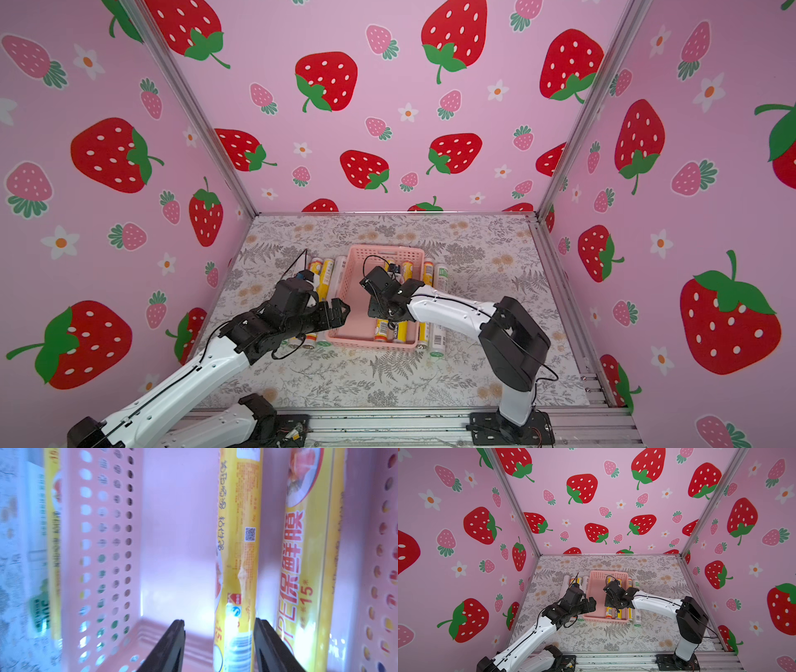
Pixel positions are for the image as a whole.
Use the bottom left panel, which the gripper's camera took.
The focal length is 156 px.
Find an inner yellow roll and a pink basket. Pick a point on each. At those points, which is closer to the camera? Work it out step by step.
Inner yellow roll: at (239, 525), depth ~ 12.8 cm
Pink basket: at (104, 525), depth ~ 16.2 cm
Comparison: 12.8 < 16.2
Closer to the camera: inner yellow roll
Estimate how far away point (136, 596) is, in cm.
21.0
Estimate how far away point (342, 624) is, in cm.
14.2
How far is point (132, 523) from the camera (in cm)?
19.4
